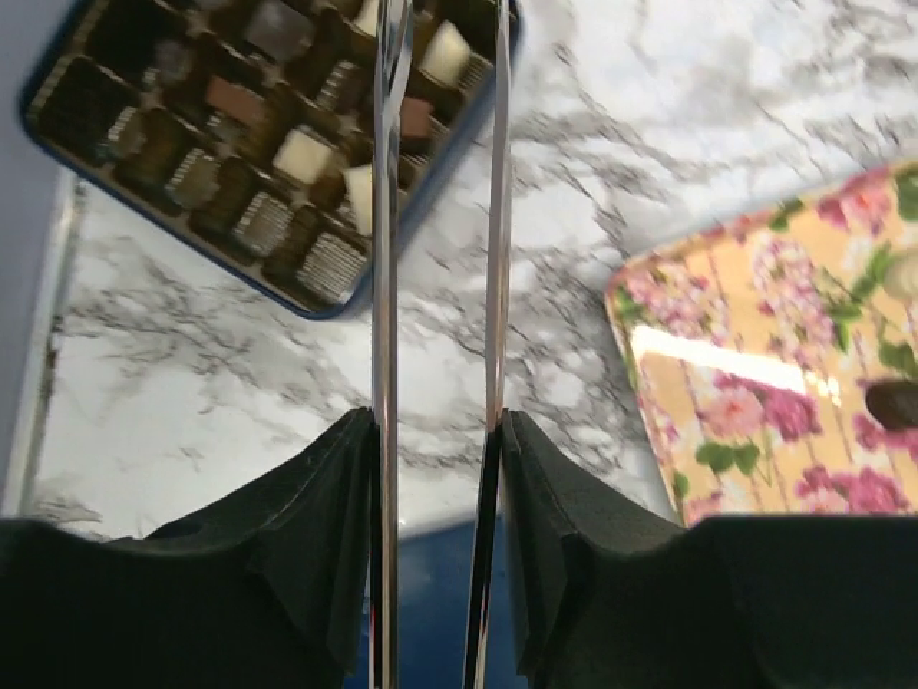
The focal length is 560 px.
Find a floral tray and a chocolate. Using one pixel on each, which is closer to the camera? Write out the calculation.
Floral tray: at (760, 326), depth ~ 32.5 cm
Chocolate: at (231, 99), depth ~ 27.7 cm
Compare the depths: 27.7 < 32.5
Answer: chocolate
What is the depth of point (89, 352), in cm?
32.3
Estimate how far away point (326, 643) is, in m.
0.09
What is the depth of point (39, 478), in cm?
32.7
